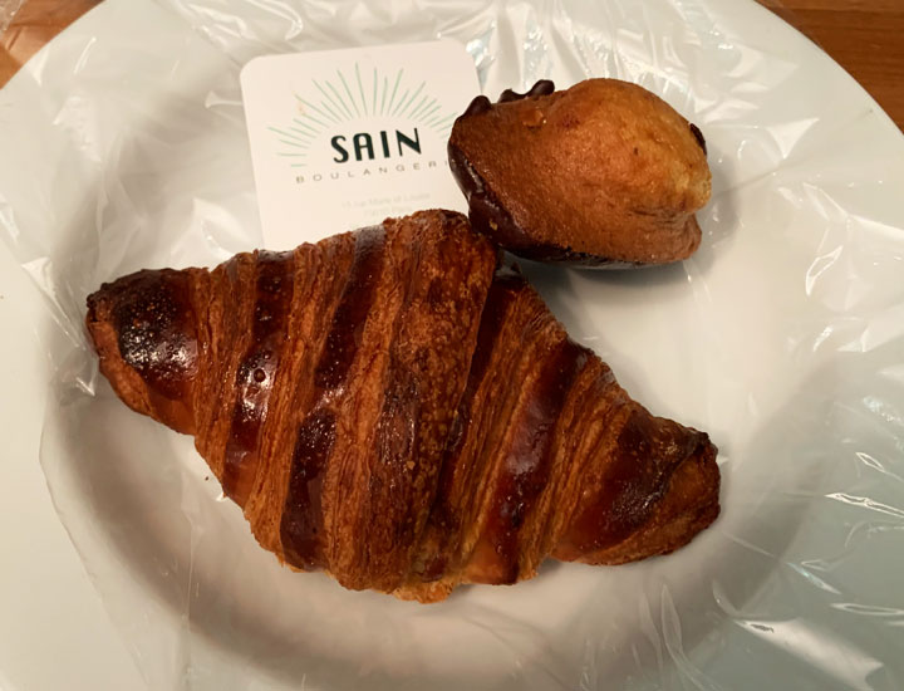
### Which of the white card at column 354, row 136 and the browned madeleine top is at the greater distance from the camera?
The white card is the farther one.

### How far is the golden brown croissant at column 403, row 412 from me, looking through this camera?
I'd say 21.8 cm.

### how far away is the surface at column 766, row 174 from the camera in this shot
Approximately 28.1 cm.

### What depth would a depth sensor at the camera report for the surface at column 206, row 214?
It's about 29.2 cm away.

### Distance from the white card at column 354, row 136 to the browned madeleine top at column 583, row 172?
Approximately 8.0 cm.

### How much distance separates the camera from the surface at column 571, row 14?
About 29.7 cm.

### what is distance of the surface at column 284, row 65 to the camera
30.0 cm.

